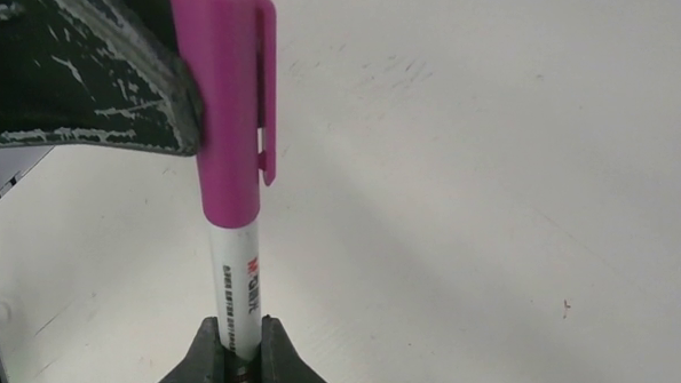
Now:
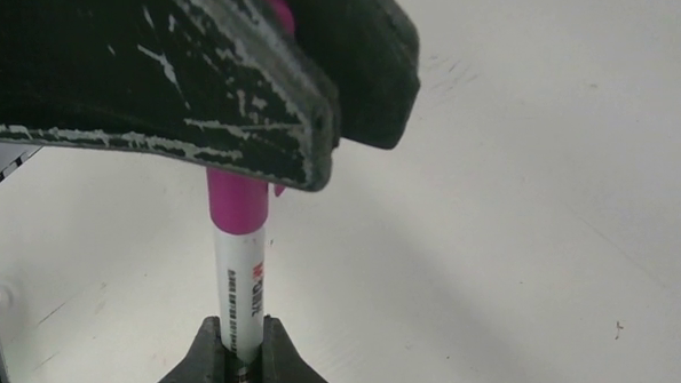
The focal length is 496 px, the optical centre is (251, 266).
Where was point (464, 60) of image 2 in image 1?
[420, 58]
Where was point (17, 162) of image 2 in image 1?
[12, 182]
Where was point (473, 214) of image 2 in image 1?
[431, 206]
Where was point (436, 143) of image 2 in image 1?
[396, 140]
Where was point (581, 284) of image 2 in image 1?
[533, 267]
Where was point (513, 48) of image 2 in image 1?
[465, 44]
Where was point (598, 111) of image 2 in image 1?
[545, 100]
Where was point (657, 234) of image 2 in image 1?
[602, 216]
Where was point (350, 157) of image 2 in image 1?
[317, 158]
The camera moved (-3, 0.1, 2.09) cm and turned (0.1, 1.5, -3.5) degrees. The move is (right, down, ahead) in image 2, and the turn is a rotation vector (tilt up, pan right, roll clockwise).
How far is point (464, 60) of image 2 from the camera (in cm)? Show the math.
In image 1: (420, 58)
Lens distortion: small
With the camera's turn undone = (420, 58) rotated by (-0.1, -1.5, 3.5) degrees = (418, 71)
Shift in x = 418 - 464 = -46 px
Pixels from centre = 418 - 251 = 167 px
Depth = (focal length · move right - pixels from centre · move ahead) / shift = (496 · (-3) - 167 · 2.09) / (-46) = (-1488 - 349.03) / (-46) = -1837.03 / (-46) = 39.9 cm
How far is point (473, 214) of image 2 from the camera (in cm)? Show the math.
In image 1: (431, 206)
Lens distortion: small
With the camera's turn undone = (431, 206) rotated by (-0.1, -1.5, 3.5) degrees = (420, 218)
Shift in x = 420 - 473 = -53 px
Pixels from centre = 420 - 251 = 169 px
Depth = (focal length · move right - pixels from centre · move ahead) / shift = (496 · (-3) - 169 · 2.09) / (-53) = (-1488 - 353.21) / (-53) = -1841.21 / (-53) = 34.7 cm
